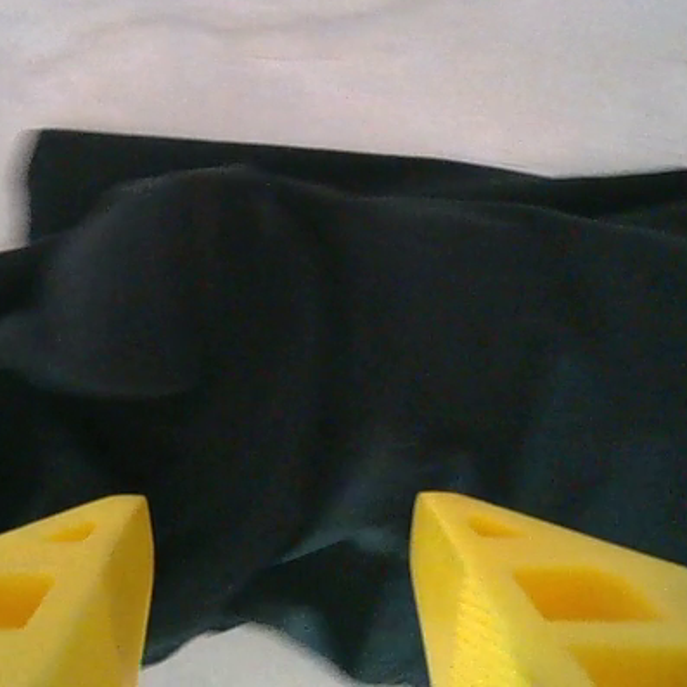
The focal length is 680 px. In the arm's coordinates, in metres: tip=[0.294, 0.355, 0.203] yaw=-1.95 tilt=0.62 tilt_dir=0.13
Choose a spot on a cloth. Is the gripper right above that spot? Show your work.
Cloth: pixel (379, 343)
Where the gripper would land: (422, 407)
Error right in the picture ≈ -0.014 m
Error up in the picture ≈ 0.021 m
Picture right, in the arm's axes = (cos(yaw), sin(yaw)) = (cos(-1.95), sin(-1.95)) = (-0.370, -0.929)
Picture up, in the arm's axes = (-sin(yaw), cos(yaw)) = (0.929, -0.370)
Move = error right * picture right + error up * picture up = -0.014 * (-0.370, -0.929) + 0.021 * (0.929, -0.370) = (0.025, 0.005) m
New position = tip + move = (0.294, 0.355) + (0.025, 0.005) = (0.319, 0.360) m
Length of the move = sqrt(0.025^2 + 0.005^2) = 0.025 m
Lined up (within 0.02 m)? 0.025 >= 0.02, so no
